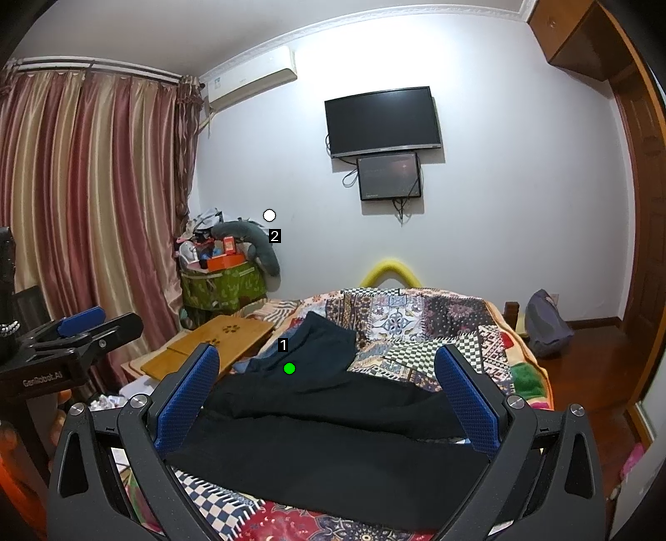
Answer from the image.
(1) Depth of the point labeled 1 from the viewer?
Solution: roughly 0.66m
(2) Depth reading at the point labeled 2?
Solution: roughly 1.92m
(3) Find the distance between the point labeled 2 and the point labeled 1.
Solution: roughly 1.49m
